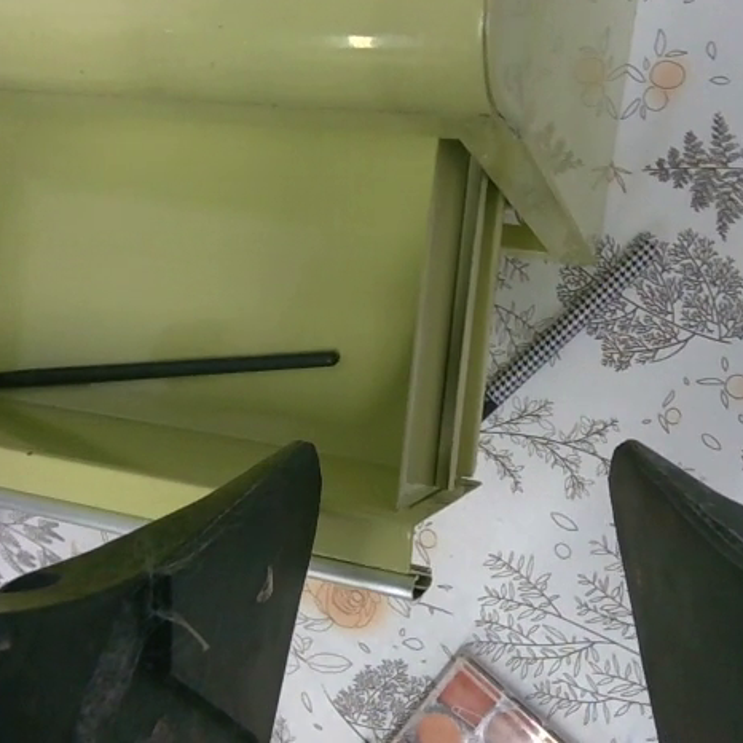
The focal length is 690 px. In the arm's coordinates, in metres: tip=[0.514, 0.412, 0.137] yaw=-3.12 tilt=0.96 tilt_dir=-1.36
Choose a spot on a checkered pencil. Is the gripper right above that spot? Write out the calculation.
Checkered pencil: pixel (613, 279)
Where the gripper would land: (551, 434)
Gap right in the picture: about 0.025 m
Gap up in the picture: about 0.058 m
Picture right, in the arm's axes = (cos(yaw), sin(yaw)) = (cos(-3.12), sin(-3.12)) = (-1.000, -0.022)
Picture up, in the arm's axes = (-sin(yaw), cos(yaw)) = (0.022, -1.000)
Move = gap right * picture right + gap up * picture up = 0.025 * (-1.000, -0.022) + 0.058 * (0.022, -1.000) = (-0.024, -0.059) m
New position = tip + move = (0.514, 0.412) + (-0.024, -0.059) = (0.490, 0.353) m
Distance to move = sqrt((-0.024)^2 + (-0.059)^2) = 0.064 m
Lined up (within 0.02 m)? 0.064 >= 0.02, so no
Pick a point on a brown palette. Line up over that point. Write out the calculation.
Brown palette: pixel (467, 711)
Where the gripper would land: (551, 434)
Gap right in the picture: about -0.034 m
Gap up in the picture: about -0.110 m
Picture right, in the arm's axes = (cos(yaw), sin(yaw)) = (cos(-3.12), sin(-3.12)) = (-1.000, -0.022)
Picture up, in the arm's axes = (-sin(yaw), cos(yaw)) = (0.022, -1.000)
Move = gap right * picture right + gap up * picture up = -0.034 * (-1.000, -0.022) + (-0.110) * (0.022, -1.000) = (0.032, 0.111) m
New position = tip + move = (0.514, 0.412) + (0.032, 0.111) = (0.546, 0.523) m
Distance to move = sqrt(0.032^2 + 0.111^2) = 0.116 m
Lined up to begin with (within 0.02 m)? 0.116 >= 0.02, so no
